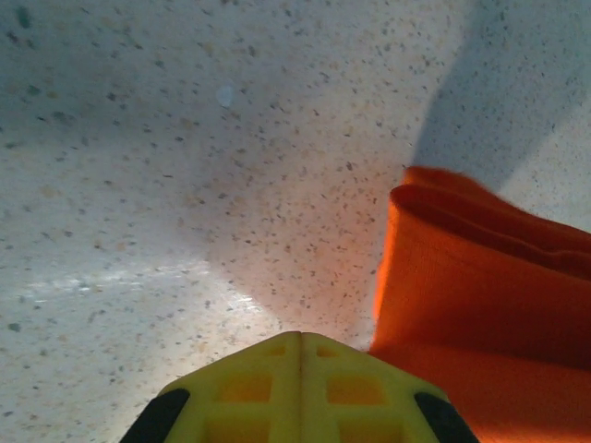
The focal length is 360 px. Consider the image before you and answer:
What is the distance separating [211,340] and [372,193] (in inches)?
4.47

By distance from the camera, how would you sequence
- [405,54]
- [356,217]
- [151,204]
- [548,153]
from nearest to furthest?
[151,204], [405,54], [356,217], [548,153]

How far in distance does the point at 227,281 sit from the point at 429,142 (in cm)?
13.6

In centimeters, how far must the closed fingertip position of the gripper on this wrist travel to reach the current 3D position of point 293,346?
1.5

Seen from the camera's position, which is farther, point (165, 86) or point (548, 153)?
point (548, 153)

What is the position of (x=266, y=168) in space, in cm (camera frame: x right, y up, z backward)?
(-1.3, 2.3, -15.9)

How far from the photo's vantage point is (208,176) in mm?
147

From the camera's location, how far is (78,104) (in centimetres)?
11.6

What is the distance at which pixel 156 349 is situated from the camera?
16.4cm

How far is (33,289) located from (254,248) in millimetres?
87

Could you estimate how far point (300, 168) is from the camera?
167 millimetres

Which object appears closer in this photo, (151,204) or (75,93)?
(75,93)

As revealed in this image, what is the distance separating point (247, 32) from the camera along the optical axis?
134mm

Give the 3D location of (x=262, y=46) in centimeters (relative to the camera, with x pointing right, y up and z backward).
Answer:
(-1.3, 6.8, -13.9)

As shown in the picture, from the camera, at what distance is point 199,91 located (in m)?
0.133

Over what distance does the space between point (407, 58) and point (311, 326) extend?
0.503 feet

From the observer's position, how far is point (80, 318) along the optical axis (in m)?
0.142

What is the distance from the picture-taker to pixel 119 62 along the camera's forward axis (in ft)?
0.386

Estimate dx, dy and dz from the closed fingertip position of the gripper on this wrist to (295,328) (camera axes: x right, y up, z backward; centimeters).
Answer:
(-0.1, -2.7, -11.2)

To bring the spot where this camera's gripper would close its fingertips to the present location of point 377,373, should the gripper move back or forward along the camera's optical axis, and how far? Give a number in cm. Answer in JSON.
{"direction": "back", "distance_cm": 2.4}

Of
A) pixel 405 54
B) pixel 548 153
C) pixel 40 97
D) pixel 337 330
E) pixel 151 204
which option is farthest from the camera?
pixel 548 153

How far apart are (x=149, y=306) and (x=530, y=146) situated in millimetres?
272

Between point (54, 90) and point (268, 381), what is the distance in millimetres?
109

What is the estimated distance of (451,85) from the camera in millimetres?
197

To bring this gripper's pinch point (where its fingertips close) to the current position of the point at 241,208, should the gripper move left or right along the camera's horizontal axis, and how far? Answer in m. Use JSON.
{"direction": "left", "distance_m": 0.025}

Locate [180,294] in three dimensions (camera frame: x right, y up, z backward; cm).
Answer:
(-5.1, -3.3, -16.0)
